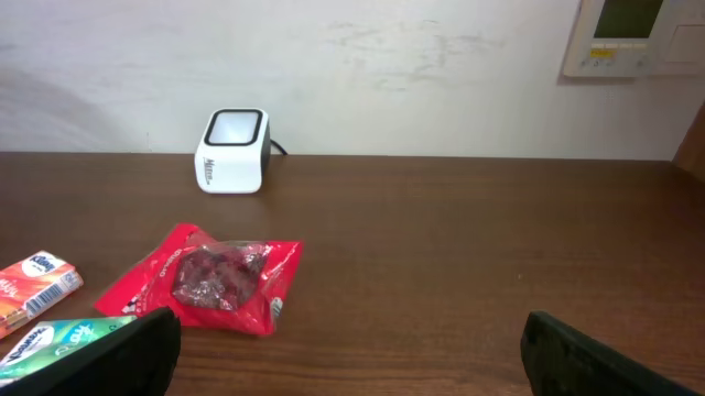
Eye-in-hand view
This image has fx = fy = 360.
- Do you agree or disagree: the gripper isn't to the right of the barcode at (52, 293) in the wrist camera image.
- Disagree.
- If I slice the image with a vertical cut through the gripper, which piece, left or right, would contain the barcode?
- Left.
